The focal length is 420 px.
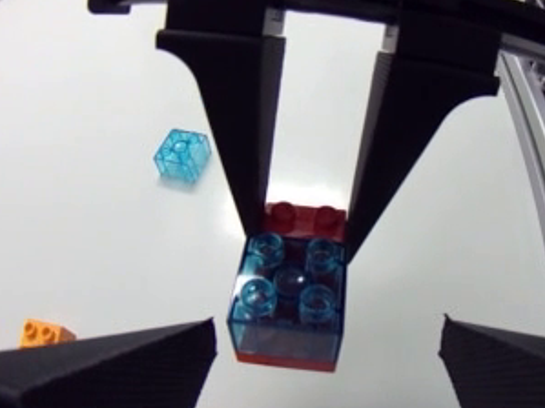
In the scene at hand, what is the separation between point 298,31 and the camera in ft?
1.333

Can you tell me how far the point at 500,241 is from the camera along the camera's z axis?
0.826ft

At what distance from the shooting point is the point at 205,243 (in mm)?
274

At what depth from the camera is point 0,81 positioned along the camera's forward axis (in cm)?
43.6

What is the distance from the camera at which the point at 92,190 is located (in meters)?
0.311

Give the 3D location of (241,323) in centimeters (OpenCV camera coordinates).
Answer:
(-0.9, 3.3, 11.3)

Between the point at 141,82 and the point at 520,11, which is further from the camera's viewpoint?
the point at 141,82

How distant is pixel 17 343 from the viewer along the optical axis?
0.797 ft

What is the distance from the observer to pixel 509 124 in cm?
31.2

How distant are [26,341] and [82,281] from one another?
0.061m

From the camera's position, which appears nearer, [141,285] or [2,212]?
[141,285]

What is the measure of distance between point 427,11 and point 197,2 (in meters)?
0.063

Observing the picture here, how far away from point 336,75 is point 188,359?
1.033 feet

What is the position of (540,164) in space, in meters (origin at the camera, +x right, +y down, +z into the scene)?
(0.203, -0.032, 0.268)

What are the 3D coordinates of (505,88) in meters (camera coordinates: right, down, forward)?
(0.213, -0.111, 0.331)

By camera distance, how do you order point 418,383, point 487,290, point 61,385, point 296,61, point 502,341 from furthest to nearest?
point 296,61 > point 487,290 > point 418,383 > point 502,341 > point 61,385

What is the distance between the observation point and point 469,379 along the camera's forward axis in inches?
3.46

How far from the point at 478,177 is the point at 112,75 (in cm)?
36.1

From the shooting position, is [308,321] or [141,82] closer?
[308,321]

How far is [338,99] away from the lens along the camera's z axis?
1.118 feet

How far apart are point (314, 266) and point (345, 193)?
0.169 metres

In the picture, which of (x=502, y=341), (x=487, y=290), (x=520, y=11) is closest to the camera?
(x=502, y=341)

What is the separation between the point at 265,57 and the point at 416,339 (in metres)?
0.186
